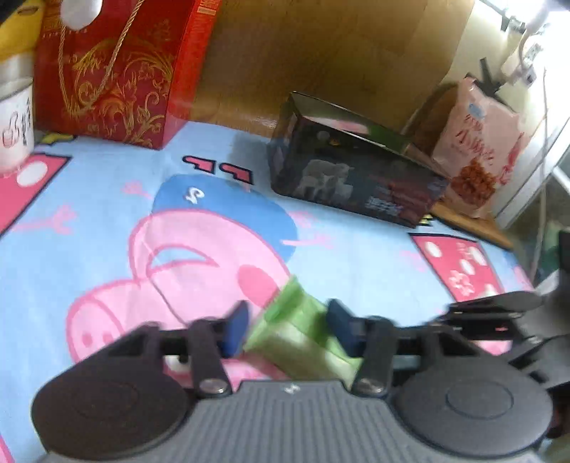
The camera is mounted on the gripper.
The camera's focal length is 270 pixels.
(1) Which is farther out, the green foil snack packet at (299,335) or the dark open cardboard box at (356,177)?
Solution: the dark open cardboard box
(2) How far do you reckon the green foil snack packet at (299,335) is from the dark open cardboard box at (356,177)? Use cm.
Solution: 18.1 cm
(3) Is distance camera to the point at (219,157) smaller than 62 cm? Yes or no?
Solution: yes
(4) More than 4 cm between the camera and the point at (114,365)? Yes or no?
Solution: yes
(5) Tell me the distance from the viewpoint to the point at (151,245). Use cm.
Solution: 17.0 cm
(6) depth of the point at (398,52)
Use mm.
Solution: 296 mm
